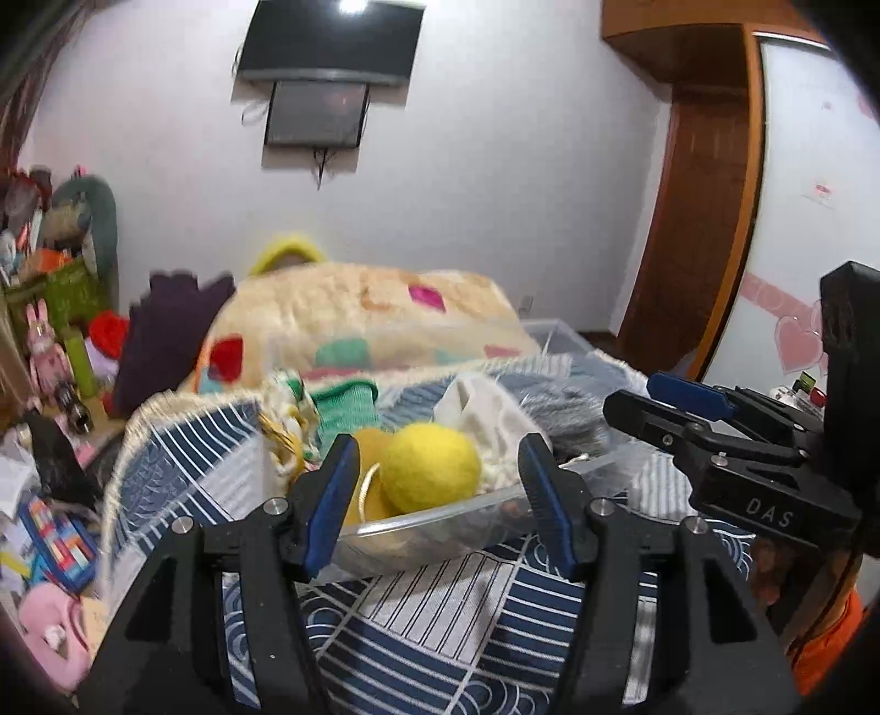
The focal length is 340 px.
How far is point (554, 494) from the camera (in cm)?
8.3
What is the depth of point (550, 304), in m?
2.030
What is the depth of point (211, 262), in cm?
121.3
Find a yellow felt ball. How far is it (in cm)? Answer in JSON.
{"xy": [429, 465], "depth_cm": 14.4}
